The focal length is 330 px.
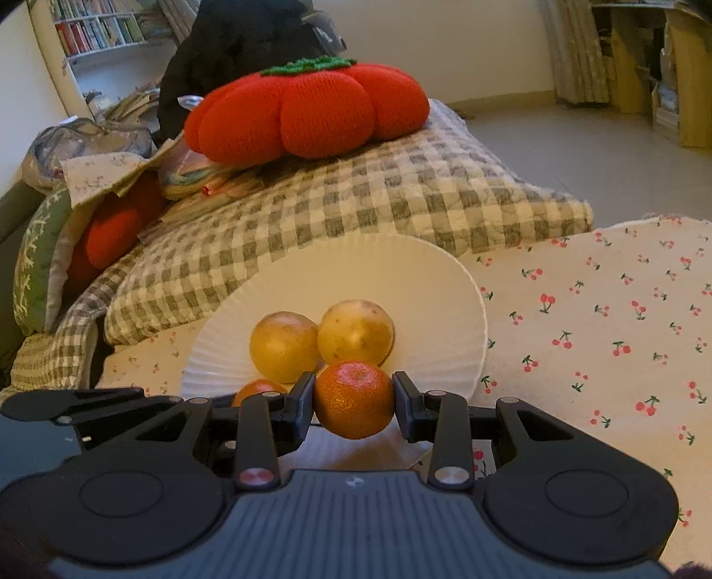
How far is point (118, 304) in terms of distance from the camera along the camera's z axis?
0.36 meters

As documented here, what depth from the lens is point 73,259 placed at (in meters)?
0.44

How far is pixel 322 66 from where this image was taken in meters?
0.36

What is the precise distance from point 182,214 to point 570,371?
1.698ft

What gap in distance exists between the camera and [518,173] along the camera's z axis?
108.1 cm

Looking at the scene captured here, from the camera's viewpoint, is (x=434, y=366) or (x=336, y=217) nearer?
(x=434, y=366)

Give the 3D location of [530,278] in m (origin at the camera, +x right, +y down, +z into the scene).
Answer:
(0.136, -0.018, 0.229)

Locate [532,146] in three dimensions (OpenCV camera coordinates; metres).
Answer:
(0.795, -0.693, 1.200)

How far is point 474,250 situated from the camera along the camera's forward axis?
0.27m

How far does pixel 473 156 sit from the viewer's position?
0.968 feet

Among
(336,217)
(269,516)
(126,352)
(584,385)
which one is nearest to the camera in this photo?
(269,516)

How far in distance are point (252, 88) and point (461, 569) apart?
0.46 metres

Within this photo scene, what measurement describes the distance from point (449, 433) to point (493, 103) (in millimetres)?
2239

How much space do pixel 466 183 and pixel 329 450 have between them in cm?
23.8

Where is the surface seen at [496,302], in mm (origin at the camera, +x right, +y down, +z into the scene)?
(105, 0, 229)

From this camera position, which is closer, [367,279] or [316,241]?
[367,279]

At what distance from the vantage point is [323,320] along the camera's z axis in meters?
0.22

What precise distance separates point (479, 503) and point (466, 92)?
223.8 cm

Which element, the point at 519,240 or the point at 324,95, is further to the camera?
the point at 324,95

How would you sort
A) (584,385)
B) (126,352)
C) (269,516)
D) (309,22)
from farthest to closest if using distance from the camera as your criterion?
(309,22) > (126,352) > (584,385) > (269,516)

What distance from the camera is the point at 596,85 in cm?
120.9

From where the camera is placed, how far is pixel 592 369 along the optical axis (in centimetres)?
16.3

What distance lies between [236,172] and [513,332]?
0.48 m
